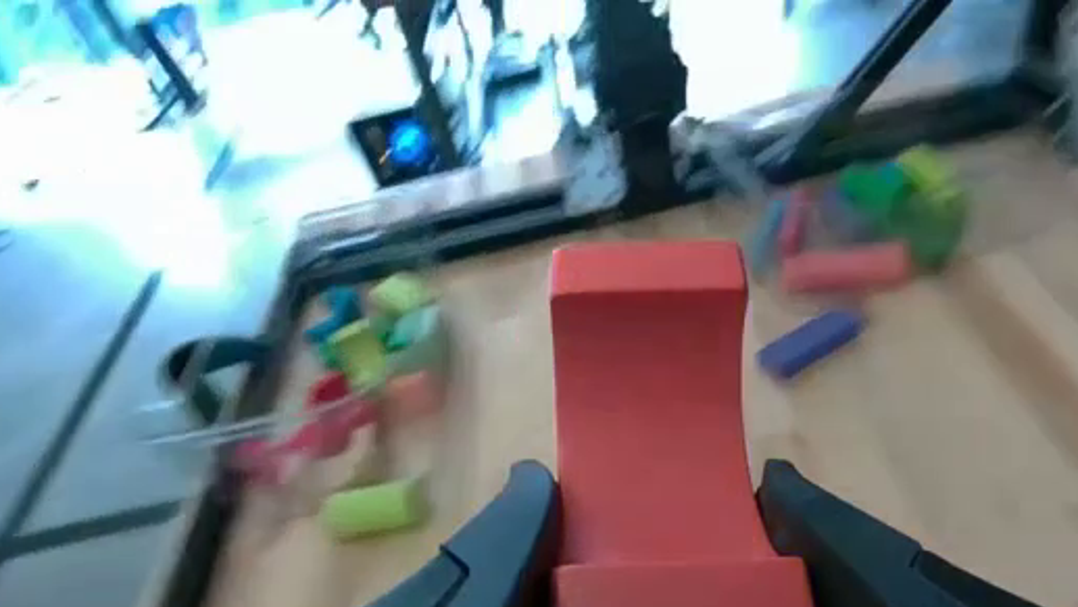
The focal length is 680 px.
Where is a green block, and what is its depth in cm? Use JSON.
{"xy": [374, 510], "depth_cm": 43.4}
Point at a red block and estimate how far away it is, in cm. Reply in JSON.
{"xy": [676, 585], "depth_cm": 7.8}
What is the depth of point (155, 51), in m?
3.391
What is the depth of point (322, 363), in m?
0.580
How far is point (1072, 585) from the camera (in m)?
0.336
